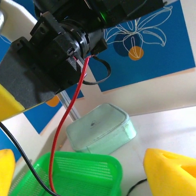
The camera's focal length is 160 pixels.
how much up/down does the arm need to go, in the end effector's frame, to face the green tray near column 117, row 167 straight on
(in cm) Return JSON. Positive means up.
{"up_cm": -29.3}
lateral delta fingertips to the green tray near column 117, row 167
(in cm) Return JSON. Use signs: + is right.
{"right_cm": 10.9}
